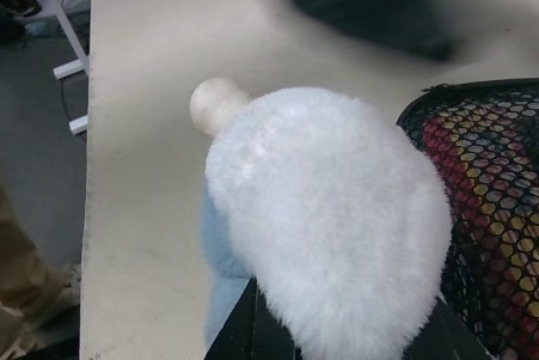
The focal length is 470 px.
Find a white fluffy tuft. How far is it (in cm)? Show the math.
Pixel: (331, 202)
Opposite edges: (269, 302), (448, 214)
Size in pixels = √((448 − 269)² + (302 − 214)²) = 199 px
True size ≈ 2.8 cm
Depth = focal length × true size ÷ size in pixels = 470 × 2.8 ÷ 199 = 6.6 cm
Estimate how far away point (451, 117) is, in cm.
16.7
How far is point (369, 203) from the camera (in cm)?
6.4
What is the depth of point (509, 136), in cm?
15.4
